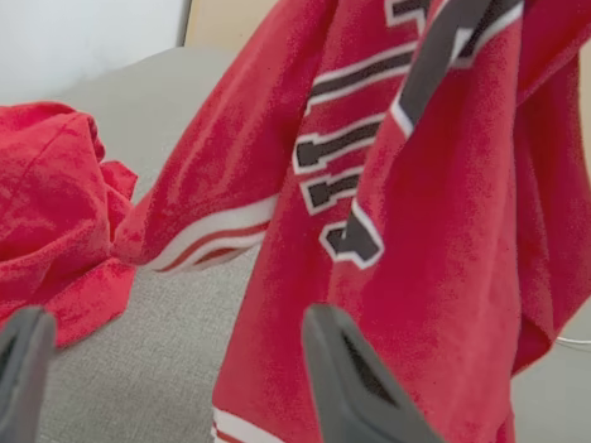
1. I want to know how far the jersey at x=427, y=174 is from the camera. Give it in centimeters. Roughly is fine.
19 centimeters
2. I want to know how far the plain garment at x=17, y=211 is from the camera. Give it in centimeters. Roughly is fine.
33 centimeters
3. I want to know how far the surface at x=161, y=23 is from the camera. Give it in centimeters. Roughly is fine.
146 centimeters
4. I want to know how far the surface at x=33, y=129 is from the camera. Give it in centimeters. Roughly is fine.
34 centimeters
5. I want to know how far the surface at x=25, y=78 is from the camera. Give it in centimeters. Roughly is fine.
93 centimeters
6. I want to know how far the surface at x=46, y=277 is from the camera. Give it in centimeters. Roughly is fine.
34 centimeters
